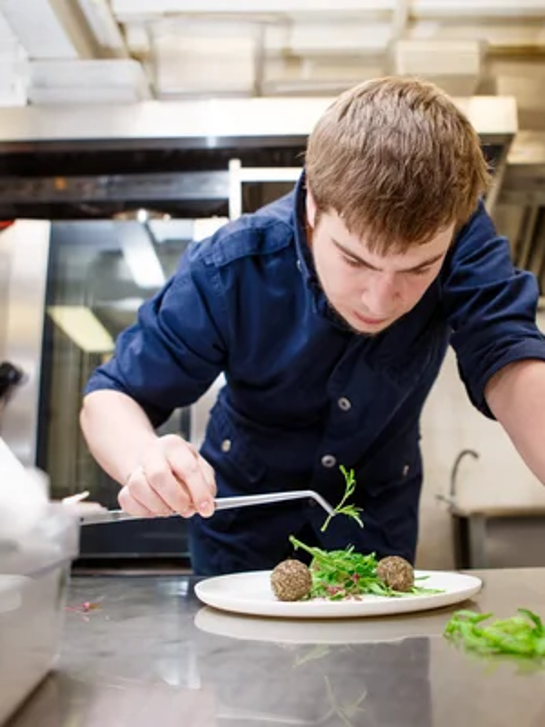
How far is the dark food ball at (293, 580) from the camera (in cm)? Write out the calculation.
Edges: (291, 559), (291, 602)
Actual span ≈ 4.7 cm
Apparent span = 602 - 559 = 43 px
Focal length ≈ 740 px
Depth = focal length * actual span / apparent span = 740 * 4.7 / 43 = 80.9 cm
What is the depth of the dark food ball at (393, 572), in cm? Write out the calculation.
Edges: (376, 574), (414, 574)
Actual span ≈ 4.4 cm
Apparent span = 414 - 376 = 38 px
Depth = focal length * actual span / apparent span = 740 * 4.4 / 38 = 85.7 cm
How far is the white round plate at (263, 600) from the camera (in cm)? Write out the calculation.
Edges: (194, 592), (479, 592)
Actual span ≈ 29.1 cm
Apparent span = 479 - 194 = 285 px
Depth = focal length * actual span / apparent span = 740 * 29.1 / 285 = 75.6 cm
